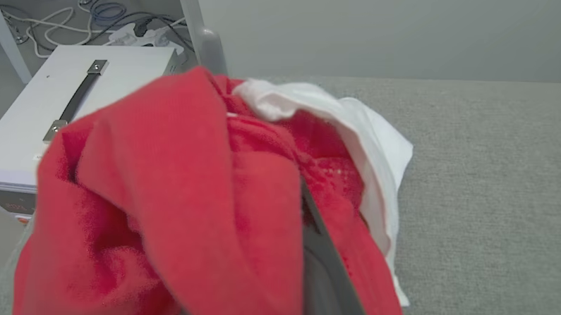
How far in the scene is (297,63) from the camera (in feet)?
1.91

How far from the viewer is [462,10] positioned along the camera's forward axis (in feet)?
1.52

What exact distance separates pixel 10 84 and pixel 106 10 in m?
0.38

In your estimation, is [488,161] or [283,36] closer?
[488,161]

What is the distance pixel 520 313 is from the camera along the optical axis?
7.05 inches

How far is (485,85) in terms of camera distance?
0.963ft

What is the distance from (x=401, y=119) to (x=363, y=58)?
0.31 metres

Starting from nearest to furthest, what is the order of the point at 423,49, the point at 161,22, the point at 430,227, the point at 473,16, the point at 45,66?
the point at 430,227, the point at 473,16, the point at 423,49, the point at 45,66, the point at 161,22

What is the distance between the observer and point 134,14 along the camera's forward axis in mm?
996

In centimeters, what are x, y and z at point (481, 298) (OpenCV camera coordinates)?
(10.6, 7.4, 18.5)

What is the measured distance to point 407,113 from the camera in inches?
10.79

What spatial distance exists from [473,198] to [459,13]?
1.142 ft

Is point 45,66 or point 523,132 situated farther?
point 45,66

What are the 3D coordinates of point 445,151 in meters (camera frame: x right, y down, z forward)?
(0.114, -0.005, 0.245)

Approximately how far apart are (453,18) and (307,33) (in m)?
0.20

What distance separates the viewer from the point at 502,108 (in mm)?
272

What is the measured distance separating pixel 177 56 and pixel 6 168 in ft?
1.17

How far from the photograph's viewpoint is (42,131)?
561 millimetres

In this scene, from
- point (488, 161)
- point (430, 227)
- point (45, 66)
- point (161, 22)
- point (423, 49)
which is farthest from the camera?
point (161, 22)

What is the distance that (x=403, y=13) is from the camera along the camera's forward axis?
479mm

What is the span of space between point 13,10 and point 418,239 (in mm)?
1509

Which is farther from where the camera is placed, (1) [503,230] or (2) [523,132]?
(2) [523,132]

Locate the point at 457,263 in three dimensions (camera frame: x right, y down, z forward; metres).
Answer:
(0.099, 0.060, 0.197)
